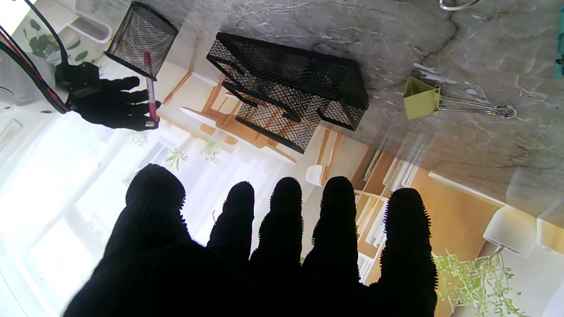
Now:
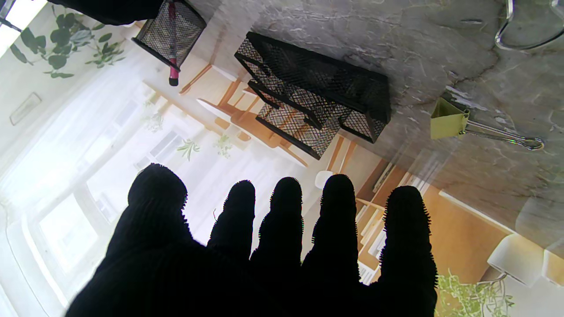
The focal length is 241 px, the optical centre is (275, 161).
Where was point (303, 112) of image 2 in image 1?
[282, 107]
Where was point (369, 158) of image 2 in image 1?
[356, 148]
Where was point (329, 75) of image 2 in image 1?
[301, 67]
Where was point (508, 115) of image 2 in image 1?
[477, 85]
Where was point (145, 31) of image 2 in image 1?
[116, 43]
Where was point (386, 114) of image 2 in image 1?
[363, 100]
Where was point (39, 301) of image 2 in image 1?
out of view
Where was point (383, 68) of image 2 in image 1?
[351, 53]
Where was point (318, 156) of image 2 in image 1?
[302, 150]
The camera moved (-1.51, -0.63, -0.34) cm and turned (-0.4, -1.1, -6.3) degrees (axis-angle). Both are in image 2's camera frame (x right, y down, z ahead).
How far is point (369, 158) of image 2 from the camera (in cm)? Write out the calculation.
Match in image 1: (356, 148)
Lens distortion: small
Corrected for the turn = (356, 148) rotated by (0.4, 1.1, 6.3) degrees = (362, 156)
Disparity in x = 362 - 369 = -7 px, too small to triangulate
Estimated depth ≈ 55.7 cm
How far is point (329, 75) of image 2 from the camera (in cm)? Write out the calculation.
Match in image 1: (301, 67)
Lens distortion: small
Corrected for the turn = (301, 67) rotated by (0.4, 1.1, 6.3) degrees = (316, 69)
Disparity in x = 316 - 329 = -13 px
Pixels from centre = 316 - 275 = 41 px
Depth = (focal length · move right - pixels from centre · move ahead) / disparity = (241 · (-1.51) - 41 · (-0.34)) / (-13) = (-363.91 - (-13.94)) / (-13) = -349.97 / (-13) = 26.9 cm
